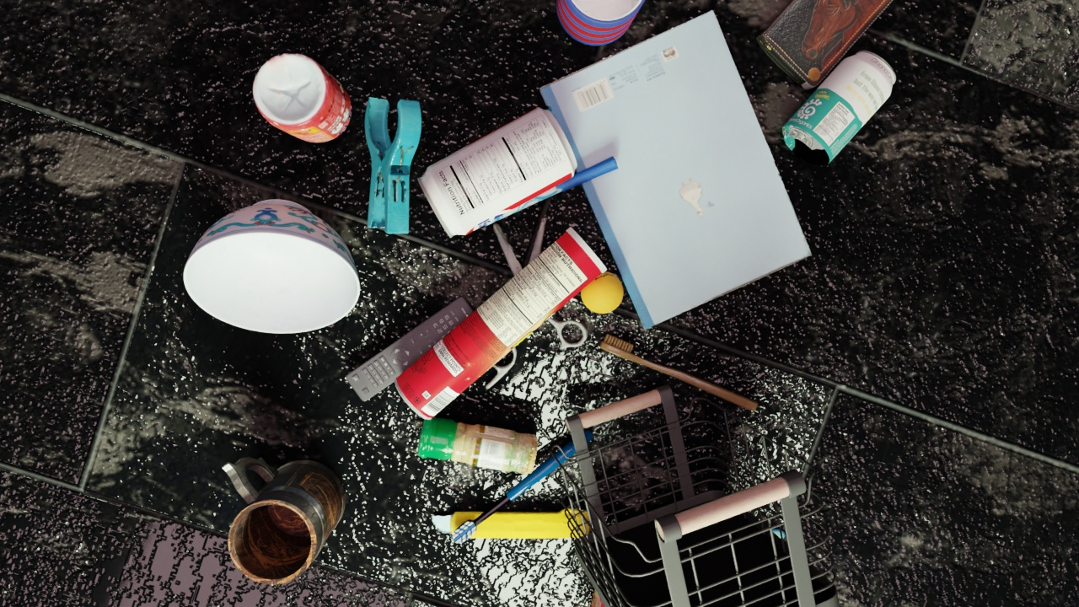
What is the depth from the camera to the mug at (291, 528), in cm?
70.0
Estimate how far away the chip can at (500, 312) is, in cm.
71.0
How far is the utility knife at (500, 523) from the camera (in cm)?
75.9
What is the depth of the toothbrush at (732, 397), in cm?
75.4
